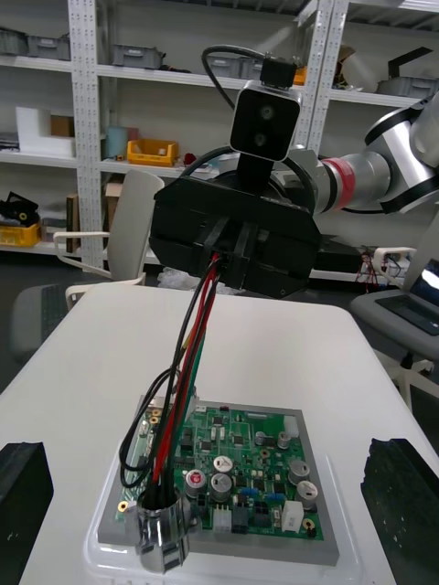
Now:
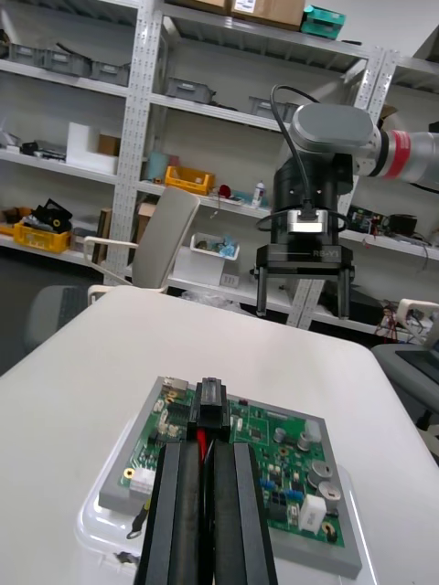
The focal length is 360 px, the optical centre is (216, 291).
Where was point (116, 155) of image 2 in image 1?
[72, 136]
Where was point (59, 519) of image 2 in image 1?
[71, 539]
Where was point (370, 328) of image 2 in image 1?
[351, 276]
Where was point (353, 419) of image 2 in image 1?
[336, 387]
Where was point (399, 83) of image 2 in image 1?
[354, 20]
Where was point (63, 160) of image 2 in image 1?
[17, 149]
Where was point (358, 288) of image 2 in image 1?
[335, 238]
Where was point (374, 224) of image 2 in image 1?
hidden
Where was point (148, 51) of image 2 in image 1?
[86, 18]
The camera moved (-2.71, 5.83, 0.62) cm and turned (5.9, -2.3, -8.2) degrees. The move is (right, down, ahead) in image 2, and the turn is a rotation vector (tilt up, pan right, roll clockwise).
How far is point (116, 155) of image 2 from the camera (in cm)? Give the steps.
In image 1: (72, 136)
Lens distortion: small
Corrected for the turn = (72, 136) rotated by (-5.9, 2.3, 8.2) degrees = (113, 163)
Parallax in y = 163 - 155 = 8 px, too small to triangulate
Depth ≈ 288.8 cm
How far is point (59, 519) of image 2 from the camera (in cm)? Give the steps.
In image 1: (71, 539)
Lens distortion: too large to triangulate
Depth ≈ 39.0 cm
